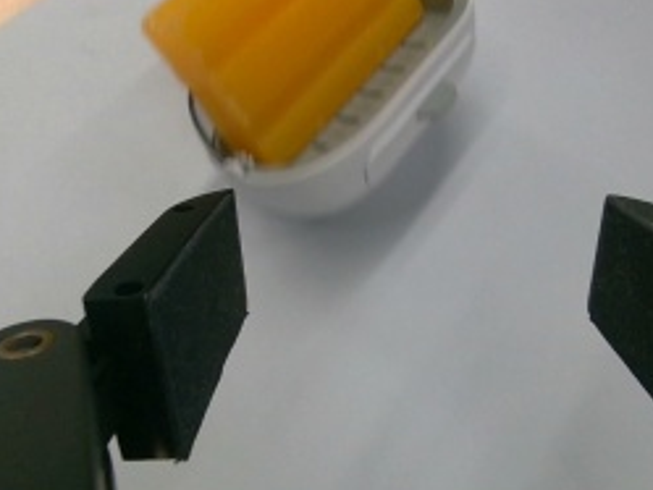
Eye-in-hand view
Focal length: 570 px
So is the orange ridged block at 284,40 further from the camera than 29 cm, would you say?
=> nope
distance from camera to point 318,48? Report lengths in centimeters. Answer in a sentence.
=> The camera is 22.3 cm from point 318,48.
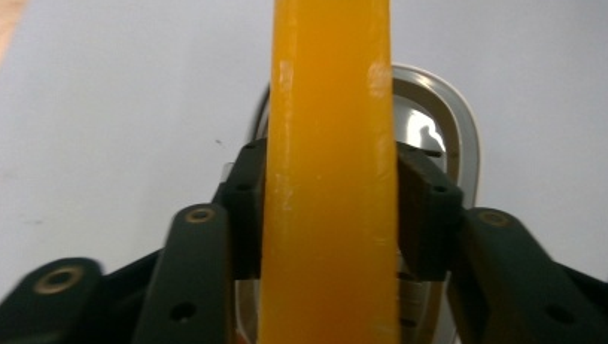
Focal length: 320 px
So is point 544,164 further from the camera than 27 cm, would you say?
=> nope
distance from camera to the orange block at 330,180? Report lengths in centimeters. Answer in a sentence.
=> The camera is 7.6 cm from the orange block at 330,180.
